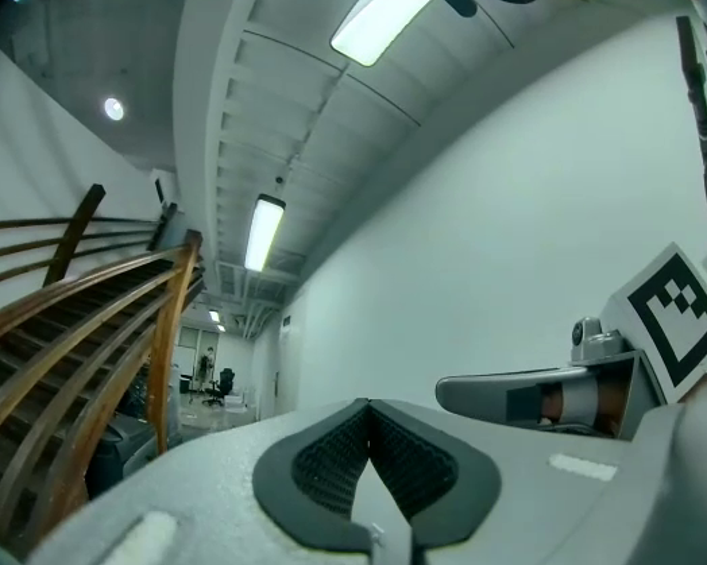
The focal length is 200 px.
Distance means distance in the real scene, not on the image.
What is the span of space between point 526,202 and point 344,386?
3.701 feet

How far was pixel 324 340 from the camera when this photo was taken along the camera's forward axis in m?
1.411

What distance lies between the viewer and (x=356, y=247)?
132.7 cm

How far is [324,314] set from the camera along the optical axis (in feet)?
4.963

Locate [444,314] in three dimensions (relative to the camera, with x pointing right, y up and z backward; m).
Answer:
(0.300, -0.104, -0.626)

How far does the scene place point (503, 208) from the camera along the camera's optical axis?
1.706ft

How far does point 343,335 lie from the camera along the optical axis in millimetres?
1191

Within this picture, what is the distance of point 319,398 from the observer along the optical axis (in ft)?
4.155

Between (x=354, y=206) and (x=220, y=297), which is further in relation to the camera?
(x=220, y=297)

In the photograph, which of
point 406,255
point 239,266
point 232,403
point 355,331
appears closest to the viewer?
point 406,255

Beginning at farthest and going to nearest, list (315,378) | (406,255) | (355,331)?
(315,378)
(355,331)
(406,255)

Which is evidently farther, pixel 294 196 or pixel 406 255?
pixel 294 196

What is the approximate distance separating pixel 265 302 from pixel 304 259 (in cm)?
118.8

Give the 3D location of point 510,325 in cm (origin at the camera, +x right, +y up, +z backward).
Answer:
(40.7, -10.5, -43.6)

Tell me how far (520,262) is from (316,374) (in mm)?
1399

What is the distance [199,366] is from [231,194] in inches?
217.51

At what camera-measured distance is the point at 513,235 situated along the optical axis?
0.481 meters

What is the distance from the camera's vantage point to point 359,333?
41.02 inches

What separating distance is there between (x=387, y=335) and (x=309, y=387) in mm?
973

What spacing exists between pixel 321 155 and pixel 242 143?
53.8cm

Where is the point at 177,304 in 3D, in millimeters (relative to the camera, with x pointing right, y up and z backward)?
(-1434, -146, -1375)

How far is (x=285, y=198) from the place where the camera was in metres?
1.618
